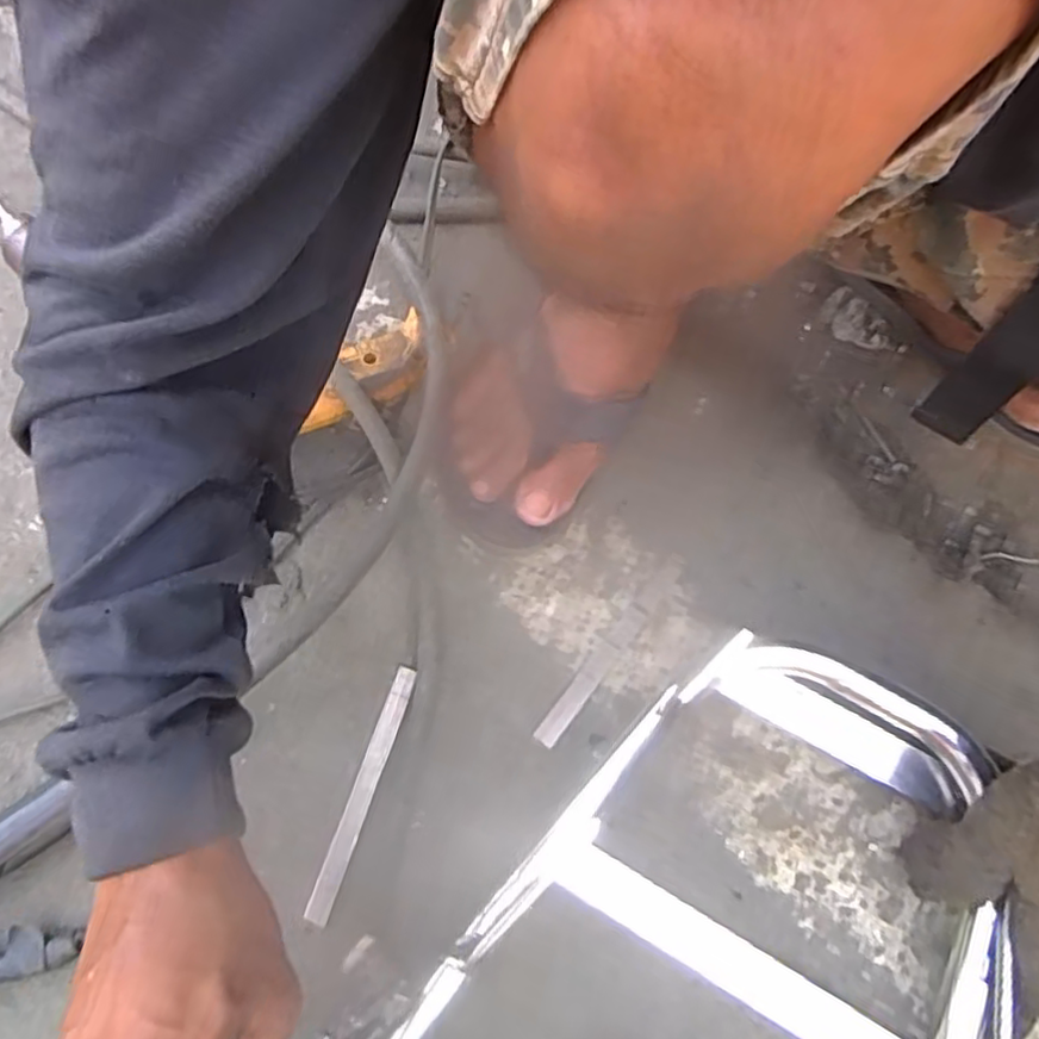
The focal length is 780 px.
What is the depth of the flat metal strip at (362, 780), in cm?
44.5
